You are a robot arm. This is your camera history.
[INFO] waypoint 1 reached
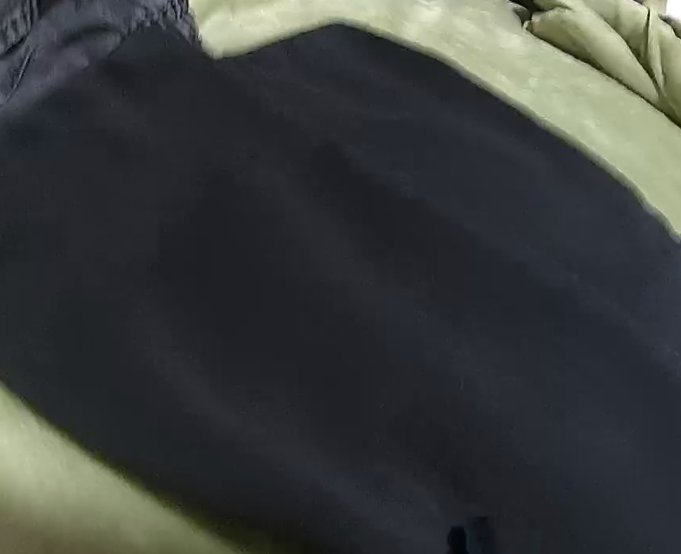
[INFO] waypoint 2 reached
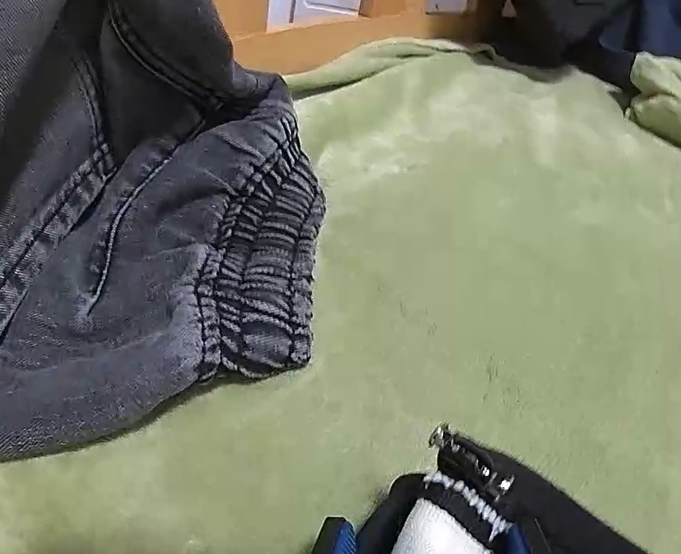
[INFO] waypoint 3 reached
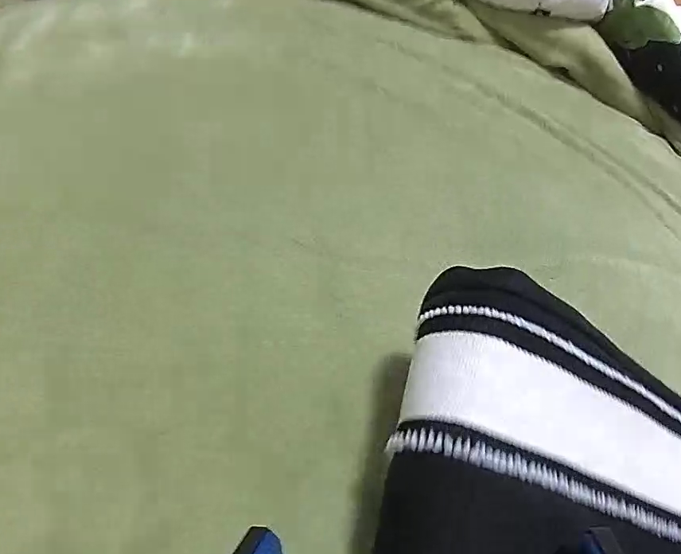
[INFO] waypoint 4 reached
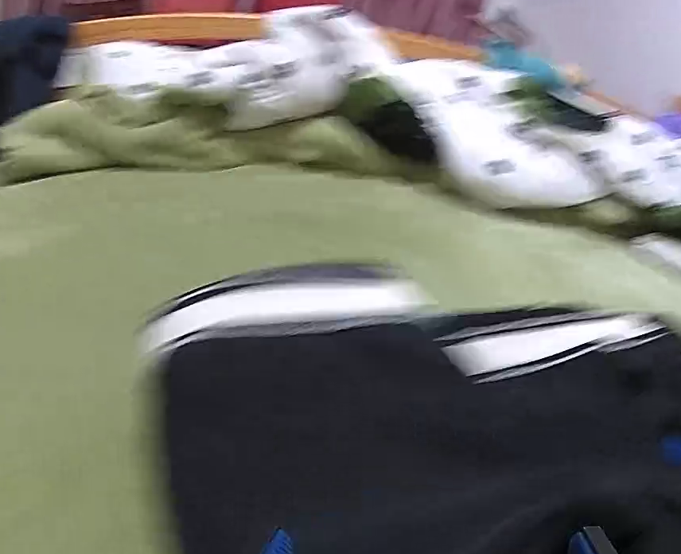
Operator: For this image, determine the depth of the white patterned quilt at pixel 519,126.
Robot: 0.810 meters
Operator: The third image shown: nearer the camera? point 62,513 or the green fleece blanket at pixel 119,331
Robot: point 62,513
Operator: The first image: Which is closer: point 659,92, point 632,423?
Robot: point 632,423
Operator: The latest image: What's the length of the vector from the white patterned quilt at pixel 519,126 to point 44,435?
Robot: 0.824 meters
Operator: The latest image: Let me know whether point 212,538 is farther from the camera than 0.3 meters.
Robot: no
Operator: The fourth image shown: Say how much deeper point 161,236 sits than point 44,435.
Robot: 0.264 meters
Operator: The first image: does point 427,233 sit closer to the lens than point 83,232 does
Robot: no
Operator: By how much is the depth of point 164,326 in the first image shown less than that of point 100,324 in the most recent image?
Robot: 0.227 meters
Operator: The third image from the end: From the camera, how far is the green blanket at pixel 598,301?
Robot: 0.236 meters
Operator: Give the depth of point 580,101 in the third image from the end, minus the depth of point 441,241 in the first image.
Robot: 0.354 meters
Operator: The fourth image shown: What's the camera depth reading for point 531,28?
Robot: 2.245 meters
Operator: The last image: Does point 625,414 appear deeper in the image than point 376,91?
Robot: no
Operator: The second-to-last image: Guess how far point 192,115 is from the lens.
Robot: 0.277 meters
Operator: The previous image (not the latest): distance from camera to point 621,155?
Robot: 0.430 meters
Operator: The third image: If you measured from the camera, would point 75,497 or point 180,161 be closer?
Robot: point 75,497
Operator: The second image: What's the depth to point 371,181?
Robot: 0.302 meters
